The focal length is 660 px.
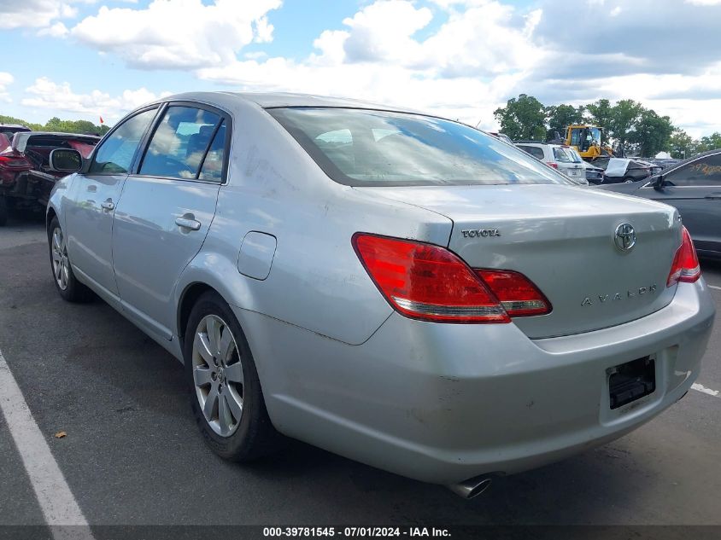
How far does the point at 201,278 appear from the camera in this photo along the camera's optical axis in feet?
9.09

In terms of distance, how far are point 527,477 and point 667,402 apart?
672 mm

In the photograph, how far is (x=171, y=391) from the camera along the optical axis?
3637mm

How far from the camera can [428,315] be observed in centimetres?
198

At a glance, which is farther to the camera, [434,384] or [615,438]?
[615,438]

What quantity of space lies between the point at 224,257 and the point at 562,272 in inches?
51.8

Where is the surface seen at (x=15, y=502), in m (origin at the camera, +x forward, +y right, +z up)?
(2.52, -1.32, -0.89)

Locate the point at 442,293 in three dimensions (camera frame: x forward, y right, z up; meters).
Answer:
(1.99, 0.25, -0.07)

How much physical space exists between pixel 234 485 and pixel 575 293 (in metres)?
1.55

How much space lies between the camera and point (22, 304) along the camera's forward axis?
531cm

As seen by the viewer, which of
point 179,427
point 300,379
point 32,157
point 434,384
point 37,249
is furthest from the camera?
point 32,157

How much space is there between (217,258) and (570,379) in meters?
1.45

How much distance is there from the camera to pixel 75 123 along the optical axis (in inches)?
2643

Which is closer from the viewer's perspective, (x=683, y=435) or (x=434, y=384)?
(x=434, y=384)

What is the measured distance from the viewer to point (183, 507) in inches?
98.8

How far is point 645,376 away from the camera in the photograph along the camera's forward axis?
93.9 inches

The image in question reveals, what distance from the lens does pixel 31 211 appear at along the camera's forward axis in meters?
11.9

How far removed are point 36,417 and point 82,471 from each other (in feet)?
2.20

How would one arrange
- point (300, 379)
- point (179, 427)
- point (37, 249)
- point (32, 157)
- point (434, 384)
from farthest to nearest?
1. point (32, 157)
2. point (37, 249)
3. point (179, 427)
4. point (300, 379)
5. point (434, 384)

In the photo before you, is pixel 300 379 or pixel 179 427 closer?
pixel 300 379

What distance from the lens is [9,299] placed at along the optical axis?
18.1 ft

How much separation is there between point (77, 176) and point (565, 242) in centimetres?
382

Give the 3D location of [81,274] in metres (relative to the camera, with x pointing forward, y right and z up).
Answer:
(4.62, -1.96, -0.03)
